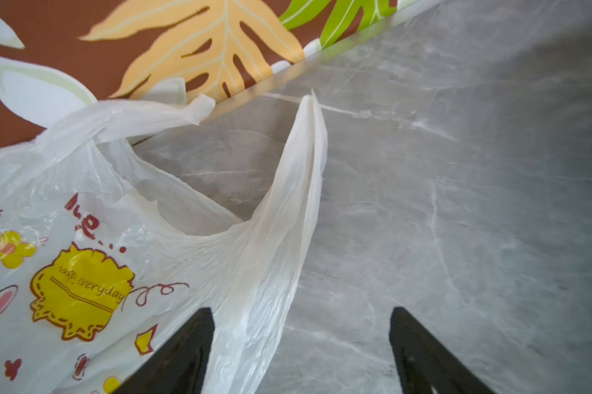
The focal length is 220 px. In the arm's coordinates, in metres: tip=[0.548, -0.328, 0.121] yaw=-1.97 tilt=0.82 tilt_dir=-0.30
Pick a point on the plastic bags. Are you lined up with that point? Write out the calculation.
Plastic bags: pixel (86, 240)
Going straight down, the gripper lands at: (313, 302)
Gap right in the image ≈ -0.222 m
Gap up in the image ≈ 0.052 m
Image right, in the arm's axes = (cos(yaw), sin(yaw)) = (cos(-1.97), sin(-1.97)) = (-0.389, -0.921)
Image up, in the arm's axes = (-sin(yaw), cos(yaw)) = (0.921, -0.389)
Move = gap right × image right + gap up × image up = -0.222 × (-0.389, -0.921) + 0.052 × (0.921, -0.389) = (0.134, 0.184) m
Target = tip + move = (0.548, -0.328) + (0.134, 0.184) = (0.682, -0.144) m
Distance to move = √(0.134² + 0.184²) = 0.228 m
Lined up (within 0.02 m)? 0.228 ≥ 0.02, so no
